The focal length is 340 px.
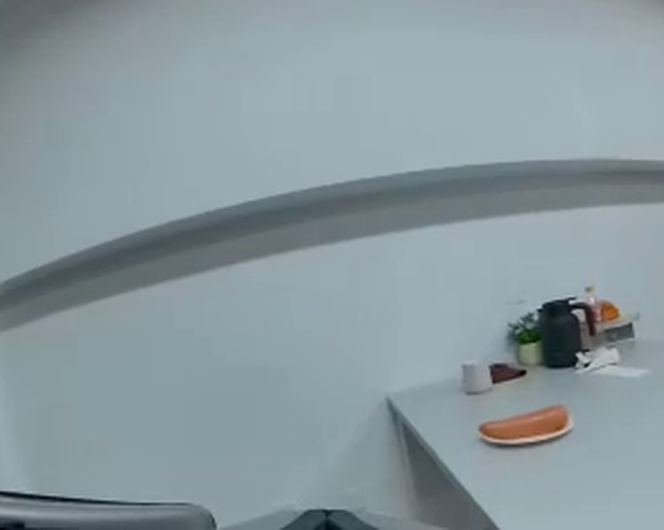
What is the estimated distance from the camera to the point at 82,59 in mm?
1202

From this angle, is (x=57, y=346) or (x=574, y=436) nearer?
(x=574, y=436)

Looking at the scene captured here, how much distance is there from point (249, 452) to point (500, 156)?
54.08 inches

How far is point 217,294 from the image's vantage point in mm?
1178

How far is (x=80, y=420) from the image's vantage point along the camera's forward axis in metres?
1.077

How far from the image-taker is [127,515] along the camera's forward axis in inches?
4.79

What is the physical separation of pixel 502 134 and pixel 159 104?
1.224 m

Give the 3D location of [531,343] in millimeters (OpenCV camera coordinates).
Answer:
(703, 255, 1073)

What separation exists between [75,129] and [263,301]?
1.008 meters

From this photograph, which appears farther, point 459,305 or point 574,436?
point 459,305

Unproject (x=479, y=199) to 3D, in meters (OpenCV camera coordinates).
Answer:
(0.559, -0.262, 1.262)

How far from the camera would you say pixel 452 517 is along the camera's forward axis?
1.029 meters

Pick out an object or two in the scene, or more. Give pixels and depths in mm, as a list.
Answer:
- food (527, 425): 525 mm

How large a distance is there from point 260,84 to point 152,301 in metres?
0.865

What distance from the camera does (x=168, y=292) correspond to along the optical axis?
3.856 ft

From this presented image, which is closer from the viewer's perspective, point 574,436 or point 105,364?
point 574,436

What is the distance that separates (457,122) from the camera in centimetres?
115.4

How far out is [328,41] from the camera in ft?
3.967
